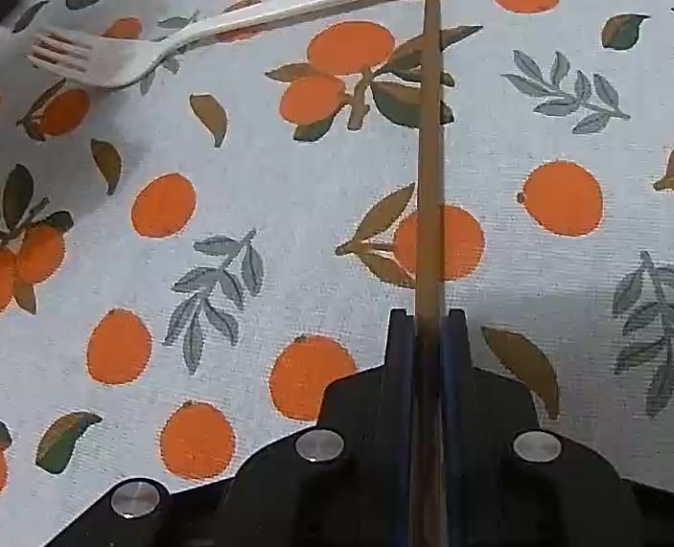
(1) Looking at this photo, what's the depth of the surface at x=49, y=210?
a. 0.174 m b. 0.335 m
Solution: a.
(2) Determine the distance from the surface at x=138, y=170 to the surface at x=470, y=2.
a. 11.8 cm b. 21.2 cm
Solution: a.
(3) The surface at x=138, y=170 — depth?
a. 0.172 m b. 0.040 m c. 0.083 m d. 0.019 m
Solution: a.
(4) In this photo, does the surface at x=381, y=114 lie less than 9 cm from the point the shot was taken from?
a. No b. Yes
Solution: a.
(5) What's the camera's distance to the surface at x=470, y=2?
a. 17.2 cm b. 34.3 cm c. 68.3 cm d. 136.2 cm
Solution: a.
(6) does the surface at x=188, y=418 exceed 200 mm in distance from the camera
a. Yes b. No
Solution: b.
